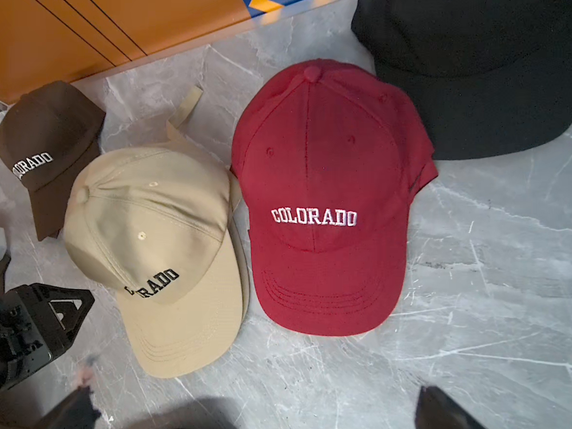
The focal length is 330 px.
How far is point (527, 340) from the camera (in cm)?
28.4
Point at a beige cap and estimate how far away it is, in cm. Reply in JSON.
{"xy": [149, 230], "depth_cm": 35.0}
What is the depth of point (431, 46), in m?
0.317
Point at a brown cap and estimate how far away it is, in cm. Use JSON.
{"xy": [48, 131], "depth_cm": 49.9}
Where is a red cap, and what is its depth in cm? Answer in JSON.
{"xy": [331, 145], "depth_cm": 27.1}
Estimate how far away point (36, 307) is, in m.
0.289
